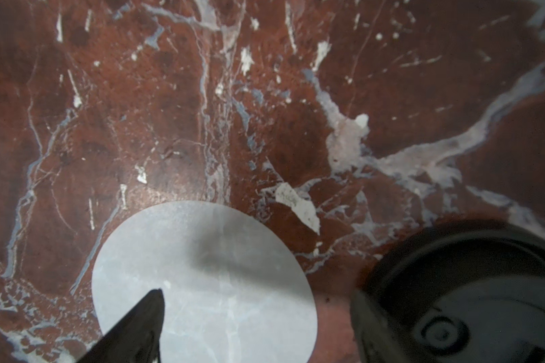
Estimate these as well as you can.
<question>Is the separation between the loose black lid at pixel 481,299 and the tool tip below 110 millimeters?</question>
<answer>yes</answer>
